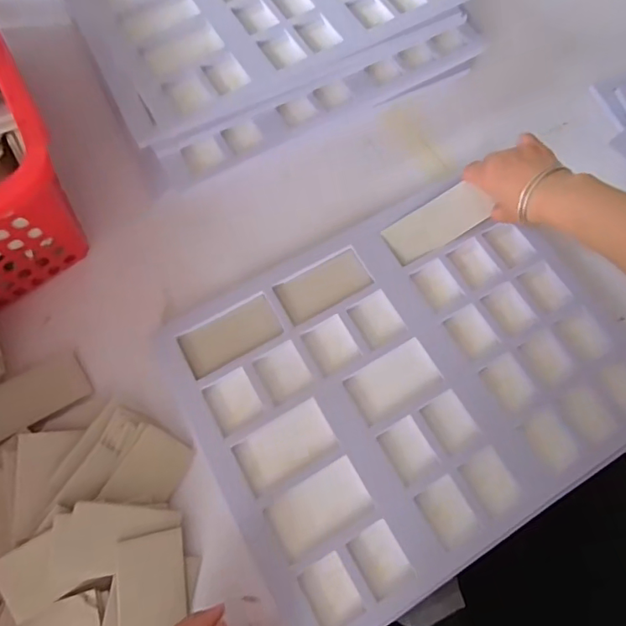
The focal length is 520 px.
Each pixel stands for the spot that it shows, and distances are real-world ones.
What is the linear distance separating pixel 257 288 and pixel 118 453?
8.24 inches

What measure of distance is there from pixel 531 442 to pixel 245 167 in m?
0.429

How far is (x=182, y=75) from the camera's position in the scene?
61.3 centimetres

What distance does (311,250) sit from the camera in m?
0.600

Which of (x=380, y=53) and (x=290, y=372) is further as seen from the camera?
(x=380, y=53)

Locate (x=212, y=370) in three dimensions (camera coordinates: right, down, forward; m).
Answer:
(-0.098, 0.058, 0.544)

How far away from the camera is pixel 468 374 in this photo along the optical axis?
1.685 feet

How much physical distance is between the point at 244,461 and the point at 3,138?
0.382 meters

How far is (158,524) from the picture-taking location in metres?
0.485

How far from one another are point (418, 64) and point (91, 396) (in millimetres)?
536

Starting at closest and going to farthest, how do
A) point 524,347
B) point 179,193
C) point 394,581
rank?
1. point 394,581
2. point 524,347
3. point 179,193

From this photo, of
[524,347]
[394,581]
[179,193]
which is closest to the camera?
[394,581]

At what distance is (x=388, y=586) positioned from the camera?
1.464ft

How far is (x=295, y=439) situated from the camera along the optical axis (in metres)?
0.507

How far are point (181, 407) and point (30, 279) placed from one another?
0.224m

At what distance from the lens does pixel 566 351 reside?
51.4 cm

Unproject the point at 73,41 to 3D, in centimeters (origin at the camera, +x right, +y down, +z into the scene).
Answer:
(-27.9, -32.3, 65.2)

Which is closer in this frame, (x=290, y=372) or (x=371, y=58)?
(x=290, y=372)

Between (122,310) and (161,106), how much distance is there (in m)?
0.231

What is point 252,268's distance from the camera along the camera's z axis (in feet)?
1.982

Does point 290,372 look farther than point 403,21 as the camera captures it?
No

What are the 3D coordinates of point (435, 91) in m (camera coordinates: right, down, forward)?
(0.160, -0.287, 0.647)

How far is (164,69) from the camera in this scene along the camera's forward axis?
0.620m
